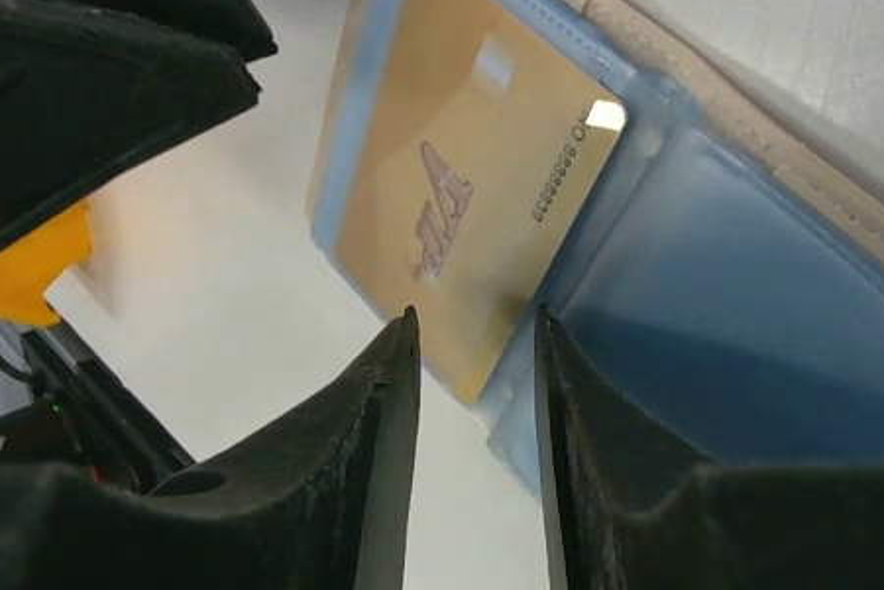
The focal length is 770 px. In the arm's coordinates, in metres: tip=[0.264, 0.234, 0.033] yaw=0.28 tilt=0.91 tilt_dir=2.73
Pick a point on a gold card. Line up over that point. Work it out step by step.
Gold card: at (492, 136)
Spot straight below the gripper: (522, 315)
Offset right in the image: about -0.007 m
Offset up in the image: about 0.036 m
Image right, in the arm's axes = (cos(yaw), sin(yaw)) = (cos(0.28), sin(0.28)) = (0.961, 0.276)
Image up, in the arm's axes = (-sin(yaw), cos(yaw)) = (-0.276, 0.961)
Move = offset right * image right + offset up * image up = -0.007 * (0.961, 0.276) + 0.036 * (-0.276, 0.961) = (-0.017, 0.033) m
Goal = tip + move = (0.264, 0.234) + (-0.017, 0.033) = (0.247, 0.267) m
Length of the move = sqrt((-0.017)^2 + 0.033^2) = 0.037 m
Lined up to begin with (within 0.02 m)? 0.037 >= 0.02, so no
